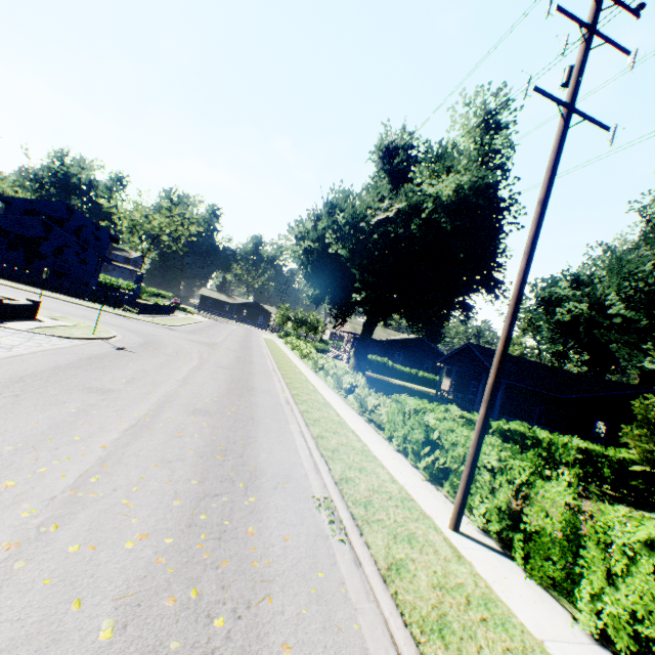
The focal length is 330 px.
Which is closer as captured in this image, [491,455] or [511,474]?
[511,474]

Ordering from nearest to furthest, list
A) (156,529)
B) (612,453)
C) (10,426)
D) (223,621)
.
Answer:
1. (223,621)
2. (156,529)
3. (10,426)
4. (612,453)

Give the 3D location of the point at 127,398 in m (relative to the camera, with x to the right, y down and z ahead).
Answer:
(-5.47, 1.94, 8.95)

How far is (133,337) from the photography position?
733 inches

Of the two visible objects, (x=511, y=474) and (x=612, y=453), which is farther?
(x=612, y=453)

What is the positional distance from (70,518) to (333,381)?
669 inches

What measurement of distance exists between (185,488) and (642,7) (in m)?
13.3

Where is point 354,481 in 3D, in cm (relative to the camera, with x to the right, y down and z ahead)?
(63, 355, 756)

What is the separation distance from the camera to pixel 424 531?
6.21m

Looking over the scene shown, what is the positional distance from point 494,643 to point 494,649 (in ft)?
0.35

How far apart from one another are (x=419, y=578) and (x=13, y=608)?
15.5ft

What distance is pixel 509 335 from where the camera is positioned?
6.62 m

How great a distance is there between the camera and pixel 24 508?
4.15 m

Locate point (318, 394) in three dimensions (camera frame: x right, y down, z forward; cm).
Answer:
(-45, 346, 1689)

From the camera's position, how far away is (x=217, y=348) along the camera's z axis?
24.0 metres

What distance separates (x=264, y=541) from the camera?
4.83 m

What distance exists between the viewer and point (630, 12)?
273 inches

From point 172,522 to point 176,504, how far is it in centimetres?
44

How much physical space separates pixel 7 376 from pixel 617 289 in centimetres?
3643

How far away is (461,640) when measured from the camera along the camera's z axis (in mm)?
3932

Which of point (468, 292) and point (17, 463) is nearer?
point (17, 463)

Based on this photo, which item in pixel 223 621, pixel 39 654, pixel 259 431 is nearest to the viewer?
pixel 39 654

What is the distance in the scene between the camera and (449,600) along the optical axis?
4559 mm
